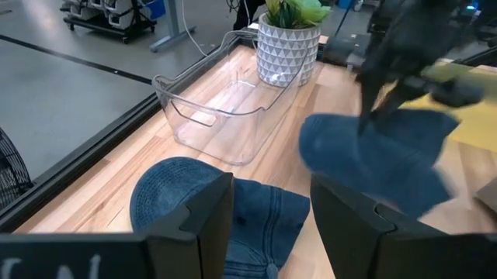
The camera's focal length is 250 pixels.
How far away from the fingertips is the cloth at pixel [378, 162]?
I'd put it at 9.9 inches.
